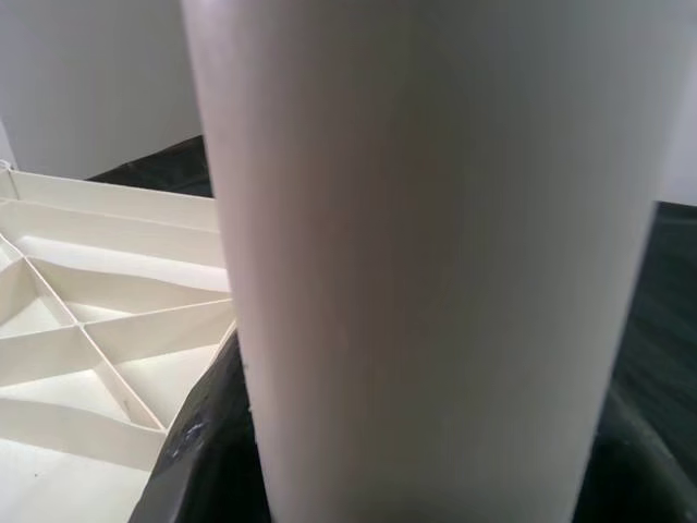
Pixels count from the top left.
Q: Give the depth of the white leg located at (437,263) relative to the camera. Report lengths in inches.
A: Roughly 1.8 in from the viewpoint.
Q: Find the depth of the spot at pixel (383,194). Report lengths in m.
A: That's 0.044 m.
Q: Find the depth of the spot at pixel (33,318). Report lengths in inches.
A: The depth is 10.2 in.
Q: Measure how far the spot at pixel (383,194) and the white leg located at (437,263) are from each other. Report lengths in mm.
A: I'd say 9 mm.
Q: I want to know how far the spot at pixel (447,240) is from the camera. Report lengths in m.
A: Close to 0.045 m.
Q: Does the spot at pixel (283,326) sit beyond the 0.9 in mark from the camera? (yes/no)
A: Yes
